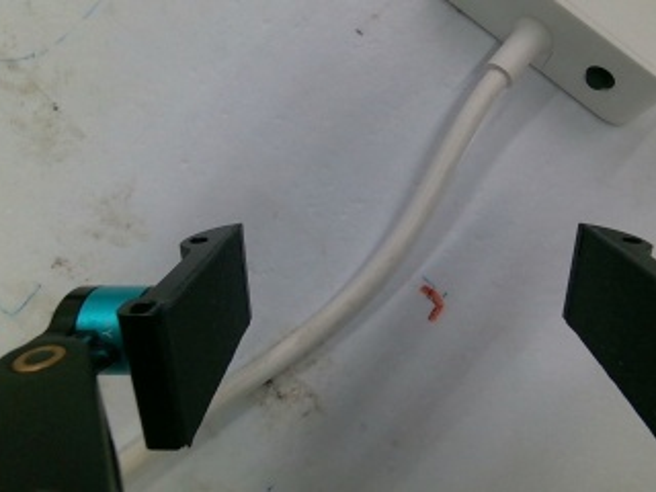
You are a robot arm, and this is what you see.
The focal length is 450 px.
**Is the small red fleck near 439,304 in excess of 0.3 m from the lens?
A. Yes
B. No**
B

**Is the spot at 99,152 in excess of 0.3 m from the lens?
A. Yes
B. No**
B

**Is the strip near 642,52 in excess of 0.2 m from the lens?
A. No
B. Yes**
A

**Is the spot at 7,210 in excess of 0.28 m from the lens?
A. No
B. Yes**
A

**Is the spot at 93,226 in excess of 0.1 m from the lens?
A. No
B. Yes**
B

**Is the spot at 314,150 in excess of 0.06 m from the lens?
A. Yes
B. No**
A

